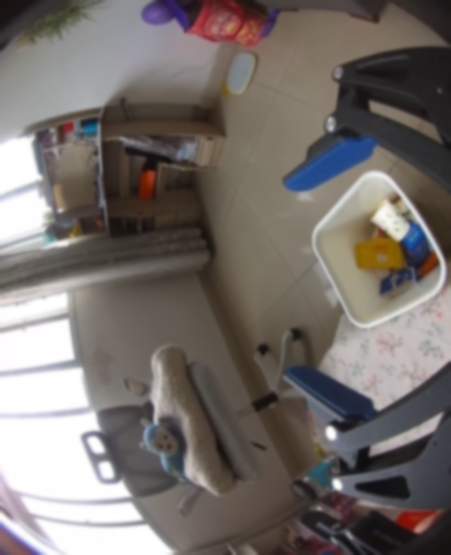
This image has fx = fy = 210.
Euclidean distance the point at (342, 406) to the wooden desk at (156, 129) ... 125.9 centimeters.
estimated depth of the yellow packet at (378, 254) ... 40.5 centimeters.
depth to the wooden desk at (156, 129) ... 89.9 centimeters.
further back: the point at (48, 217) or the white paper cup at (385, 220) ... The point at (48, 217).
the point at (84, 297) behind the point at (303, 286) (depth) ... 47.1 centimeters.
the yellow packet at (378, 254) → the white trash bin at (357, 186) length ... 20.2 centimeters.
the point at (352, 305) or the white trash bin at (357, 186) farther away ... The point at (352, 305).
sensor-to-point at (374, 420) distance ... 4.4 centimeters.
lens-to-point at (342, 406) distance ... 6.5 centimeters.
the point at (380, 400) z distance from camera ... 29.6 centimeters.
